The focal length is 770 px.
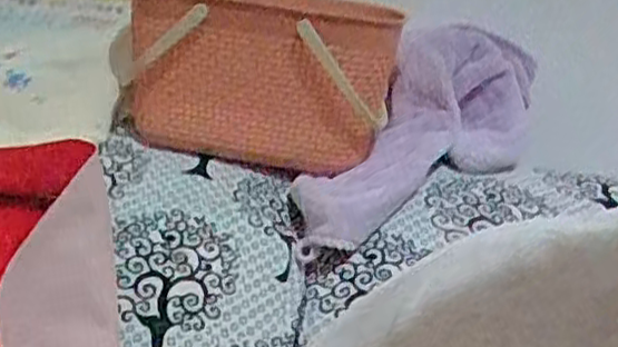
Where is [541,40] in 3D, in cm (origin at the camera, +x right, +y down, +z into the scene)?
(27.4, -15.7, 91.2)

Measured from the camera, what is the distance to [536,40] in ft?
2.985

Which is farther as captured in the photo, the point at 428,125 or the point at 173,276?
the point at 428,125

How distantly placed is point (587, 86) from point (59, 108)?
589mm

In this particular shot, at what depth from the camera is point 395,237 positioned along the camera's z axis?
73.0 centimetres

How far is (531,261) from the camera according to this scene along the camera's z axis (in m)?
0.252

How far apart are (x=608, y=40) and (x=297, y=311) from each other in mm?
516

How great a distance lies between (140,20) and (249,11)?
10.4 centimetres

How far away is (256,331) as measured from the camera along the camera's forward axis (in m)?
0.666

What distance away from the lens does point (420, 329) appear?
0.874 ft

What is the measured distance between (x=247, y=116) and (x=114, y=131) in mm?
147

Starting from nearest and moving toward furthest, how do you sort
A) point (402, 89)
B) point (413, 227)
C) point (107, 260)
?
point (107, 260), point (413, 227), point (402, 89)

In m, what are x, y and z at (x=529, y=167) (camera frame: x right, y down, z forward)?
(0.233, -0.007, 0.820)

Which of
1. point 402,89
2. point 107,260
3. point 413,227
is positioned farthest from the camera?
point 402,89

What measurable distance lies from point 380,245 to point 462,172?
13.4 centimetres

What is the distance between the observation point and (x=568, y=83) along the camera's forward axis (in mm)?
889

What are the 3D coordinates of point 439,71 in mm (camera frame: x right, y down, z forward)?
(142, -111, 839)

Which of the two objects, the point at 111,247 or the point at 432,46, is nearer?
the point at 111,247

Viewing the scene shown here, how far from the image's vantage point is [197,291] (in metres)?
0.669

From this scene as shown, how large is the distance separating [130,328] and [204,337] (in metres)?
0.063

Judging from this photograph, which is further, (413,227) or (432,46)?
(432,46)

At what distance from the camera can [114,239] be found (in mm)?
678

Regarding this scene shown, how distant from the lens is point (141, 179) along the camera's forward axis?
0.729 m
